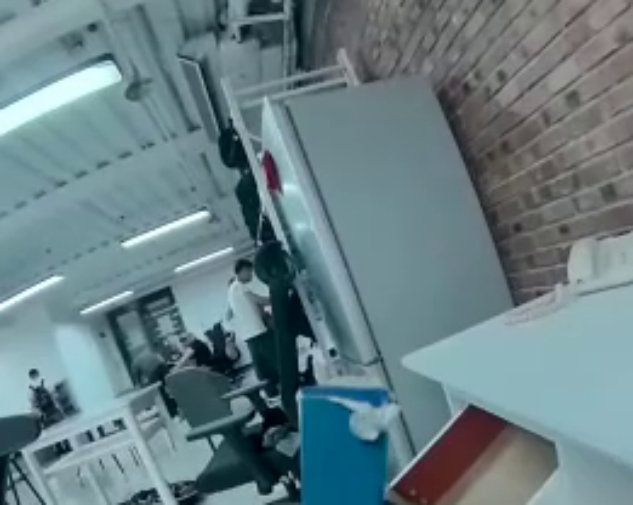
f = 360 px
Query: Tell me which of the spot at (537,282) and the spot at (331,409) is more distant from the lens.
Result: Depth comparison of the spot at (537,282) and the spot at (331,409): the farther is the spot at (537,282).
Query: If I drew a straight line from the spot at (204,401) to the spot at (23,275), how long would it be? Round it.
Result: The distance separating the spot at (204,401) and the spot at (23,275) is roughly 11 ft.
Query: What's the distance between the spot at (331,409) and the spot at (314,321)? Round it.
Result: The spot at (314,321) lies at a distance from the spot at (331,409) of about 5 ft.
Query: quick q: the spot at (23,275) under 29 ft from the cam?
Result: Yes.
Query: Which is further off, the spot at (76,494) or the spot at (255,462)?
Result: Between the spot at (76,494) and the spot at (255,462), the object deeper in the scene is the spot at (76,494).
